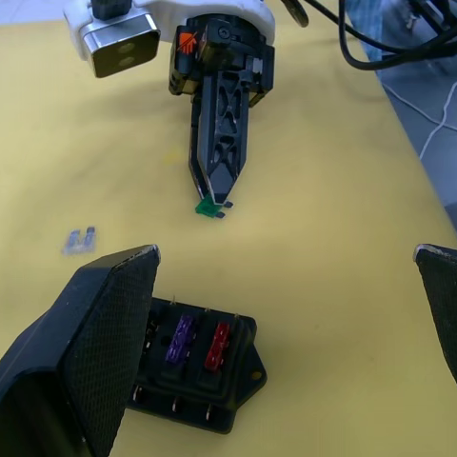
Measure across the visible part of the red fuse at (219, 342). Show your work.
True size ≈ 1.9 cm
Edges: (211, 370), (226, 323)
Size in pixels = sqrt((226 - 211)^2 + (370 - 323)^2) = 49 px
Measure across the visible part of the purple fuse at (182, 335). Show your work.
True size ≈ 1.9 cm
Edges: (173, 363), (190, 316)
Size in pixels = sqrt((190 - 173)^2 + (363 - 316)^2) = 50 px
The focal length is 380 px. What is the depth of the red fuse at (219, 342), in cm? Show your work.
Distance from the camera = focal length * true size / size in pixels = 380 * 1.9 / 49 = 14.7 cm
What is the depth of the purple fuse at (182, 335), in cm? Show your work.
Distance from the camera = focal length * true size / size in pixels = 380 * 1.9 / 50 = 14.4 cm
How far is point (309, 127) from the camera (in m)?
0.267
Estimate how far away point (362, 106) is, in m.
0.279
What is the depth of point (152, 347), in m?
0.154
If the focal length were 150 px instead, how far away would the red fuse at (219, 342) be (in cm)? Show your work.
Distance from the camera = focal length * true size / size in pixels = 150 * 1.9 / 49 = 5.8 cm
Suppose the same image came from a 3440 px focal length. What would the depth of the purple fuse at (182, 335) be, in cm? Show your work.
Distance from the camera = focal length * true size / size in pixels = 3440 * 1.9 / 50 = 130.7 cm
